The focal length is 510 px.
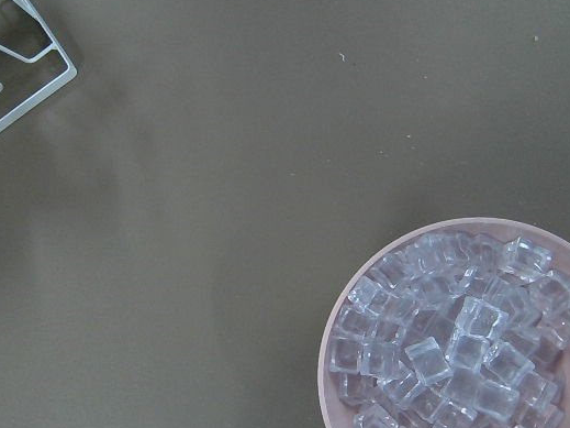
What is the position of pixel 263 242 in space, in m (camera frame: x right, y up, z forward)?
(-0.018, -0.024, 0.420)

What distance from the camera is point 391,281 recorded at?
13.42 inches

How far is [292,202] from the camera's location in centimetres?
42.1

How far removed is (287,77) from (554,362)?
0.294 meters

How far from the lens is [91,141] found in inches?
16.89

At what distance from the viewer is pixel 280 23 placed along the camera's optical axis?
16.91 inches

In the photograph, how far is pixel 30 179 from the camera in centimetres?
42.9

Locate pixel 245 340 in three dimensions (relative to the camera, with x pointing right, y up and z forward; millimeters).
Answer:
(-32, -103, 415)

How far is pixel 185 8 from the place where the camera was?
0.433m

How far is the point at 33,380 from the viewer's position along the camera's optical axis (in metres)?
0.418

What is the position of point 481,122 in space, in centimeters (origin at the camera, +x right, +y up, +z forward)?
(15.8, 7.3, 42.0)

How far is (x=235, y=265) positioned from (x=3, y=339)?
208 millimetres

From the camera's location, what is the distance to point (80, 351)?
1.372 feet

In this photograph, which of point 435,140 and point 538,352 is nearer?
point 538,352

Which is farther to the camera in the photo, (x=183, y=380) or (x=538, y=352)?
(x=183, y=380)

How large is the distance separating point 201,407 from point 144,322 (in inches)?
3.29

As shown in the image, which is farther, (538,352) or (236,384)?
(236,384)

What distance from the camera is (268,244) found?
419 mm

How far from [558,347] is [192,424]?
0.281 metres

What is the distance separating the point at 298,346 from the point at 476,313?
0.458ft

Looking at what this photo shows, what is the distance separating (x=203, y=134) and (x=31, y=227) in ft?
0.549
